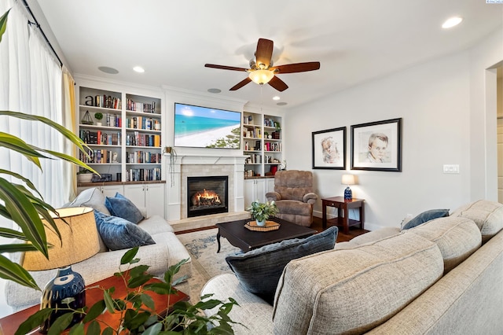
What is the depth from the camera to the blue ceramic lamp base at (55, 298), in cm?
82.5
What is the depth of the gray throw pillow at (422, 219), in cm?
178.3
